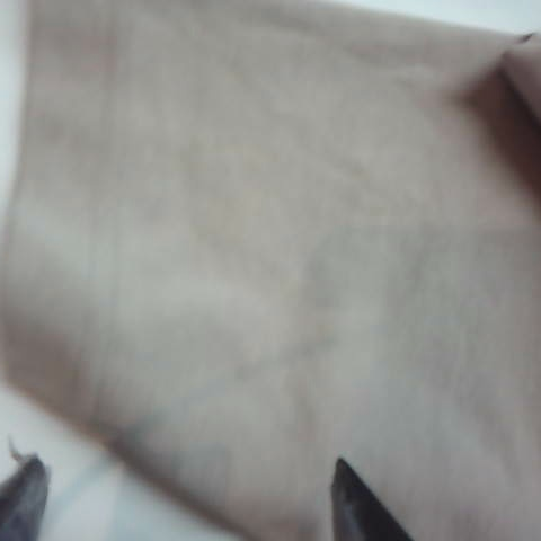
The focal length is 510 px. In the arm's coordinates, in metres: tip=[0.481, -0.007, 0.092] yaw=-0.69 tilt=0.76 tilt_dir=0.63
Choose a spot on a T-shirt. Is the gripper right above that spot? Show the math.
T-shirt: pixel (260, 224)
Where the gripper would land: (158, 446)
Gap right in the picture ~ 0.028 m
Gap up in the picture ~ 0.066 m
Picture right, in the arm's axes = (cos(yaw), sin(yaw)) = (cos(-0.69), sin(-0.69)) = (0.771, -0.637)
Picture up, in the arm's axes = (-sin(yaw), cos(yaw)) = (0.637, 0.771)
Move = gap right * picture right + gap up * picture up = 0.028 * (0.771, -0.637) + 0.066 * (0.637, 0.771) = (0.064, 0.033) m
New position = tip + move = (0.481, -0.007) + (0.064, 0.033) = (0.545, 0.026) m
Length of the move = sqrt(0.064**2 + 0.033**2) = 0.072 m
Lined up (within 0.02 m)? 0.072 >= 0.02, so no
